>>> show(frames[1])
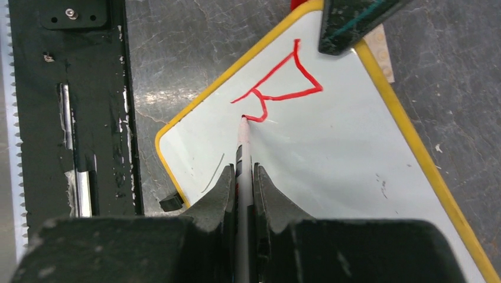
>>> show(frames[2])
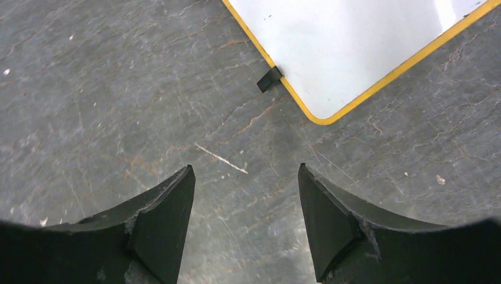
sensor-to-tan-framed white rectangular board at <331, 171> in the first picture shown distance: 16.5 cm.
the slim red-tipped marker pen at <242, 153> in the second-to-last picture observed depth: 15.3 cm.
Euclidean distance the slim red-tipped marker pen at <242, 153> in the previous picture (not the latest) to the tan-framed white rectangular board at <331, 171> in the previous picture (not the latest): 5.9 cm.
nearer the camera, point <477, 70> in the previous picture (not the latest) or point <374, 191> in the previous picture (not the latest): Point <374, 191> in the previous picture (not the latest).
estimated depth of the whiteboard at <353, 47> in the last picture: 21.0 cm.
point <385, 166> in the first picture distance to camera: 14.5 cm.
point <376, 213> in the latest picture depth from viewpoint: 8.1 cm.
